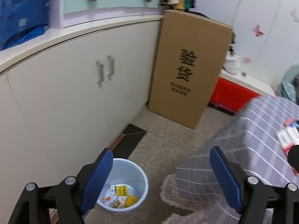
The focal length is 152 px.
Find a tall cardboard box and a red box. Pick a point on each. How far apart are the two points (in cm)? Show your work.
Tall cardboard box: at (189, 63), depth ≈ 94.2 cm
Red box: at (231, 96), depth ≈ 130.7 cm
Gap across the image ≈ 50.3 cm
Depth gap = 130.7 − 94.2 = 36.5 cm
Straight-line distance = √(gap across the image² + depth gap²) = √(50.3² + 36.5²) = 62.1 cm
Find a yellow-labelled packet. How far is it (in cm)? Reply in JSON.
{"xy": [121, 189], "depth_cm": 72.4}
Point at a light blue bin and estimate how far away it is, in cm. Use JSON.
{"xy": [132, 169], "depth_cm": 65.4}
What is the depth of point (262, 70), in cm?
134.0
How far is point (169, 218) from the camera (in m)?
0.41
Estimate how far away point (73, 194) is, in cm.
6.2
